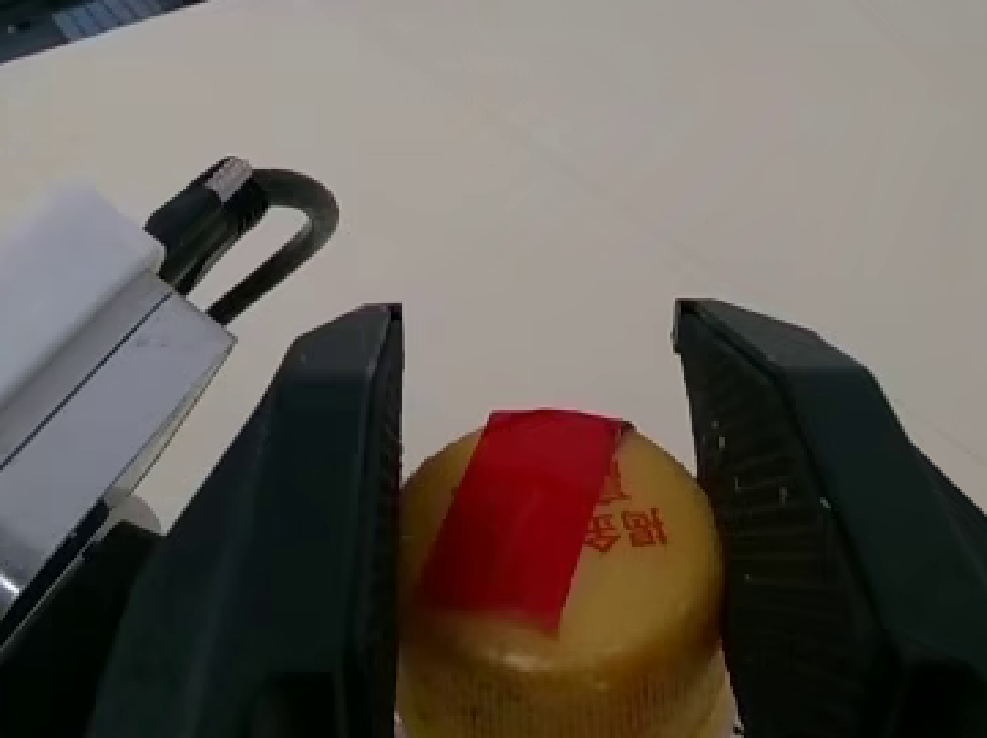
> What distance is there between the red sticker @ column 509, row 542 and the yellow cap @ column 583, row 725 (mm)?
14
